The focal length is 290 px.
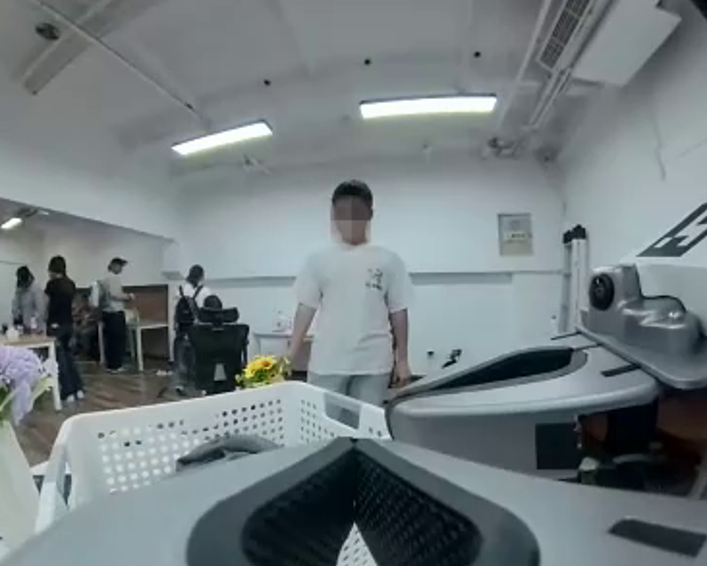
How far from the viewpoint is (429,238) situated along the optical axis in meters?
3.838

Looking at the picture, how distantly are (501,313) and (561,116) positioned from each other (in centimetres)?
261.7

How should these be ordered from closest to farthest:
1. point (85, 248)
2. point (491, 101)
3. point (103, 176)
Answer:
point (491, 101) → point (103, 176) → point (85, 248)

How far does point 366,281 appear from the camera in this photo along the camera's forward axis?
139.0 centimetres

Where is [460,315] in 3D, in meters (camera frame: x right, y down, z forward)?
(1.444, 0.436, 3.779)

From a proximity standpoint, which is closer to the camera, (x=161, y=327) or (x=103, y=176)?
(x=103, y=176)

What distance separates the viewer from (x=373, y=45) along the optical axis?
7.793 ft

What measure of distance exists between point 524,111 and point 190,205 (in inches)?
204.41

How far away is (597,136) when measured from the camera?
2.425 metres

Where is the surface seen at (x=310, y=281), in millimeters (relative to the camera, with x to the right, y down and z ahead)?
(-217, -10, 1442)

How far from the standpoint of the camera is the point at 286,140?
3.849 meters

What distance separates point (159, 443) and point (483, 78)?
3.591 metres

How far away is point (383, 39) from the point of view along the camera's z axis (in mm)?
2296

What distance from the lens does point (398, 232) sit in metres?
3.916

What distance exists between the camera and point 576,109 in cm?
264.0

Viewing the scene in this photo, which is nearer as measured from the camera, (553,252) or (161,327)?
(553,252)

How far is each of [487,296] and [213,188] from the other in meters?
4.598

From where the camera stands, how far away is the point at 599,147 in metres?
2.435

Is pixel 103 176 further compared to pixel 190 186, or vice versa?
pixel 190 186

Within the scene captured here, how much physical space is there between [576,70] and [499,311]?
2.868 meters

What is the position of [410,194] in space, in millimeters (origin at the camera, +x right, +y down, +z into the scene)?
(779, -1223, 3885)

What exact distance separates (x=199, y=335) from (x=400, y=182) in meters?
3.140

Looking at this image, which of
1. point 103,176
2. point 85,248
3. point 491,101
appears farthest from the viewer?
point 85,248
